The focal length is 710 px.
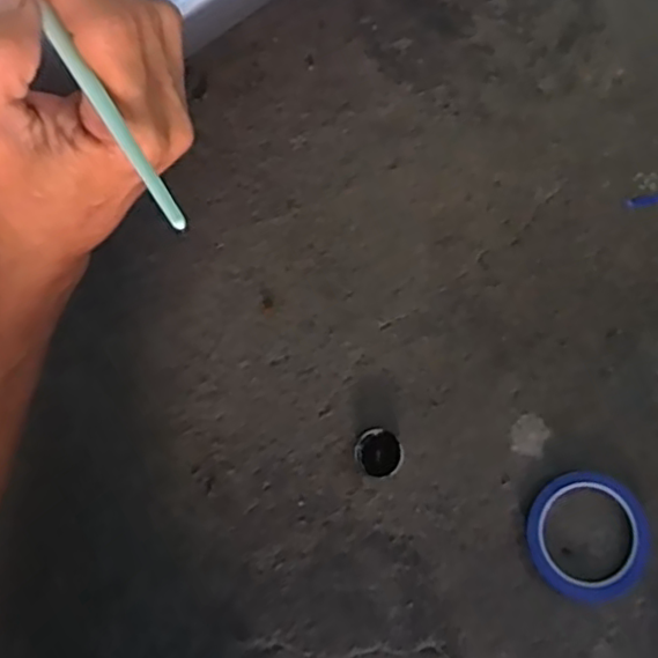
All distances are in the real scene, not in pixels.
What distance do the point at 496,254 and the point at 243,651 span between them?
0.41 metres

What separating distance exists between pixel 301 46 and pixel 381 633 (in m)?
0.56

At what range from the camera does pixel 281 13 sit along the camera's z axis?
2.444 ft

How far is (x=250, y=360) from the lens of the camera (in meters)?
0.66

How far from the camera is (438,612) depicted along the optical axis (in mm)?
593

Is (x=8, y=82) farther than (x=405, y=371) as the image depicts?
No

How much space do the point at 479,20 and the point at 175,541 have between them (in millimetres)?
591

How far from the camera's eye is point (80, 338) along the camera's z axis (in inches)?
26.92

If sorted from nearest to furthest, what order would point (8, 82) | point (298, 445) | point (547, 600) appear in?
1. point (8, 82)
2. point (547, 600)
3. point (298, 445)

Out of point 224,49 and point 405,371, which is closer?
point 405,371

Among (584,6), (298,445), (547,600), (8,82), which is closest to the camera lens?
(8,82)

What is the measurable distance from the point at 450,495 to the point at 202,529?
0.21 m

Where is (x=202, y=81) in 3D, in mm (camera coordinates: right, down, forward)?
(-130, -259, 733)

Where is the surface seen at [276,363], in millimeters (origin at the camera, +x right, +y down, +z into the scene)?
(-46, 30, 655)

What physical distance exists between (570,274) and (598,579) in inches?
10.47

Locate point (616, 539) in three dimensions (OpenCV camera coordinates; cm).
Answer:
(24.4, 17.7, 59.2)

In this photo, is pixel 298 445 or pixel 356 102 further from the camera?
pixel 356 102

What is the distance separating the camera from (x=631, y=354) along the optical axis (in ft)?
2.06

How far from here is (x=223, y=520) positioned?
24.77 inches

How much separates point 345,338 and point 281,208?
0.14m

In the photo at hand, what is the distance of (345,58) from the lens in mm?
722

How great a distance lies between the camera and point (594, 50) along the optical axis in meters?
0.70

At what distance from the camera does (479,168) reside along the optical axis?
2.237 ft
